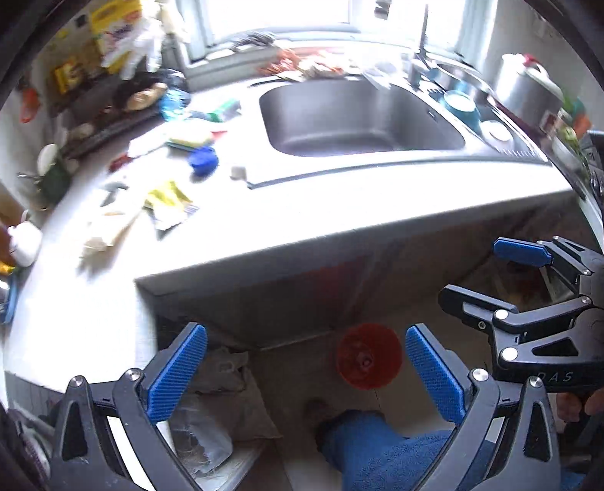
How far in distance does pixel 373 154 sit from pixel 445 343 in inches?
34.97

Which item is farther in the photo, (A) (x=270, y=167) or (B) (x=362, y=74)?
(B) (x=362, y=74)

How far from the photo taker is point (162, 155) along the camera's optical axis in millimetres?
324

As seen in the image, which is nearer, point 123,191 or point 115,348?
point 115,348

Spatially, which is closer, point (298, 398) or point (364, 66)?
point (364, 66)

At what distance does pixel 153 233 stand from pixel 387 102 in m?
0.611

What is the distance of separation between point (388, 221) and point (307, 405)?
0.765 meters

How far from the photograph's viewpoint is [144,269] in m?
0.211

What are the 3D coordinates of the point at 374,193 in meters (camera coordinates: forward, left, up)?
(0.247, -0.081, 0.059)

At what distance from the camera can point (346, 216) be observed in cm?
23.2

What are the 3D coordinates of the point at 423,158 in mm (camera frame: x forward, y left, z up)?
(278, -170, 123)

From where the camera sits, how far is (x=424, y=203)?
0.784 ft

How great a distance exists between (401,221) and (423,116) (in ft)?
1.271

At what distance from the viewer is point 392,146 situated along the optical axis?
0.584 meters

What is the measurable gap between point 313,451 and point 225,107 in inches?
41.29

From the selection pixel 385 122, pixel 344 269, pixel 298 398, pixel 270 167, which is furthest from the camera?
pixel 298 398

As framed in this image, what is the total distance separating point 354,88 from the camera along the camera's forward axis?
1.632ft

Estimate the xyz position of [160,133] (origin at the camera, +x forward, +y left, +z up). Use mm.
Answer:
(368, 285, 230)

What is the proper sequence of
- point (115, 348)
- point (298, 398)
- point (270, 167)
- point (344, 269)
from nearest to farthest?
point (115, 348) < point (270, 167) < point (344, 269) < point (298, 398)

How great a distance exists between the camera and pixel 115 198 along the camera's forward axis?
0.281 meters

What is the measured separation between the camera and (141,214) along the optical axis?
25.4 centimetres

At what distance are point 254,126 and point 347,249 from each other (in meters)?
0.257

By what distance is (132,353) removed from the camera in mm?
174
